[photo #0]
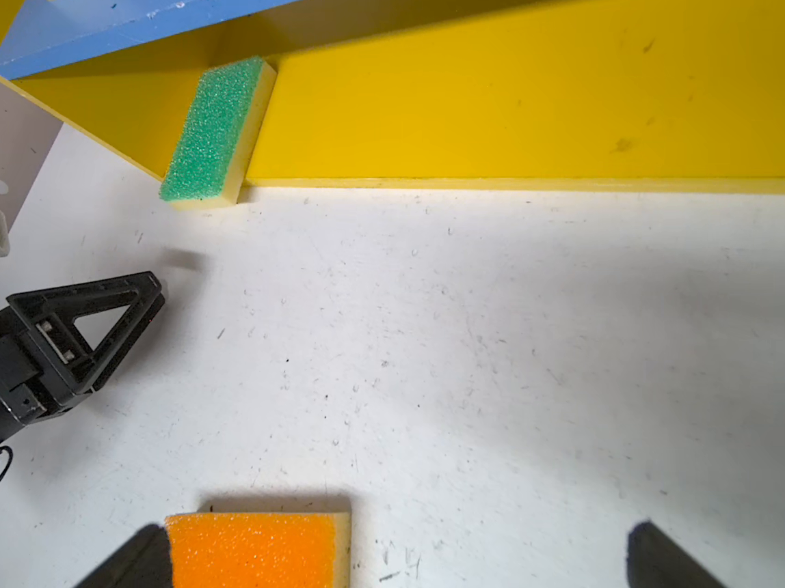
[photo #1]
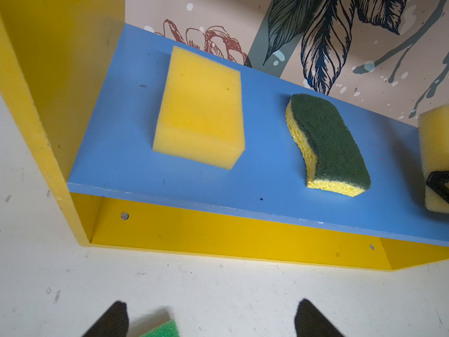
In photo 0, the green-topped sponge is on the left.
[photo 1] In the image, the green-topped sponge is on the right.
